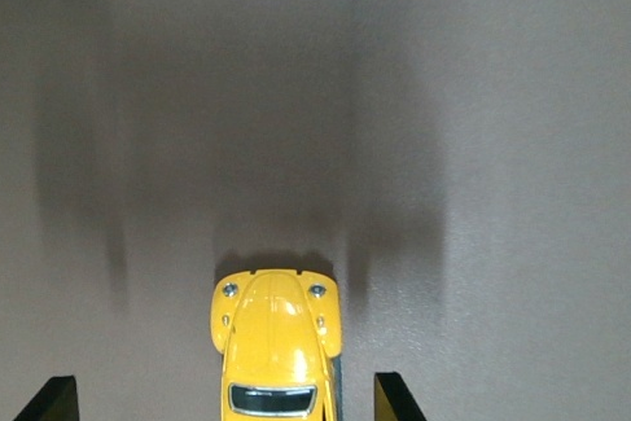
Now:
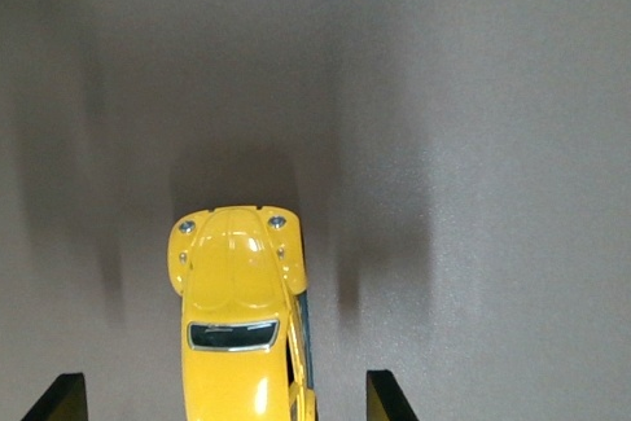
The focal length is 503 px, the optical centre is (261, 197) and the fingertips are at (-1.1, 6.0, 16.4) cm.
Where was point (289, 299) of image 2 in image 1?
[326, 364]
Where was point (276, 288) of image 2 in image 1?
[314, 354]
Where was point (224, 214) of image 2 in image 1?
[266, 278]
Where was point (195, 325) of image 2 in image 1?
[235, 387]
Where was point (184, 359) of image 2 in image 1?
[224, 418]
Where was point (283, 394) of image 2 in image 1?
out of view
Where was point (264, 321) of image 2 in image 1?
[303, 387]
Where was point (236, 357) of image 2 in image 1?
out of view
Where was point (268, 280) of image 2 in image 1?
[307, 346]
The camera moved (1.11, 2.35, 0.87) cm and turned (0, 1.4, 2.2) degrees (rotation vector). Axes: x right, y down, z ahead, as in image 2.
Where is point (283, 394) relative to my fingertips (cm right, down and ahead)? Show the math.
Same point in image 1: out of view, so can't triangulate
Estimated depth ≈ 14.8 cm
Right of the camera = (x − centre x) × depth / focal length = (283 − 261) × 14.8 / 503 = 0.6 cm
Down from the camera = (y − centre y) × depth / focal length = (394 − 197) × 14.8 / 503 = 5.8 cm
From the fingertips = (right, down, depth) − fingertips = (0.6, 5.8, 14.8) − (-1.1, 6.0, 16.4) = (1.7, -0.2, -1.6) cm
Between the fingers? yes
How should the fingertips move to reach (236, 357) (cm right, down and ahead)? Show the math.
Same point in image 1: out of view, so can't triangulate
Estimated depth ≈ 14.5 cm
Right of the camera = (x − centre x) × depth / focal length = (236 − 261) × 14.5 / 503 = -0.7 cm
Down from the camera = (y − centre y) × depth / focal length = (357 − 197) × 14.5 / 503 = 4.6 cm
From the fingertips = (right, down, depth) − fingertips = (-0.7, 4.6, 14.5) − (-1.1, 6.0, 16.4) = (0.4, -1.4, -1.9) cm
Between the fingers? maybe
